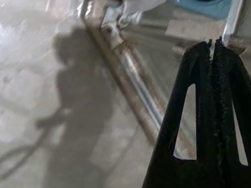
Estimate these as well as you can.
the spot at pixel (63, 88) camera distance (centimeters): 52
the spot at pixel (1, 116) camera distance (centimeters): 50
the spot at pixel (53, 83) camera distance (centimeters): 51
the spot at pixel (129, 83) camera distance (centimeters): 50
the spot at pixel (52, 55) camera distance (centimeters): 50
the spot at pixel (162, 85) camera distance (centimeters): 50
